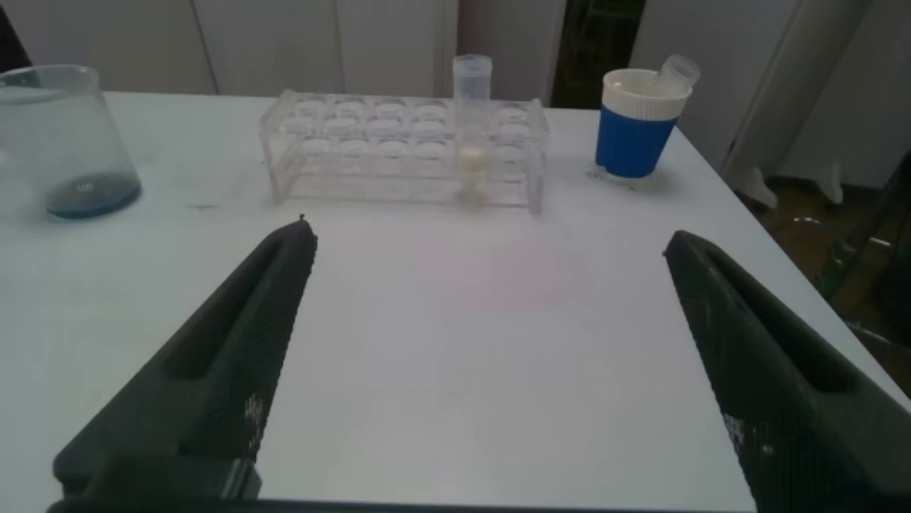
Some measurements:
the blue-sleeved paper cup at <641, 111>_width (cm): 6.3
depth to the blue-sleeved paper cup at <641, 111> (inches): 15.9
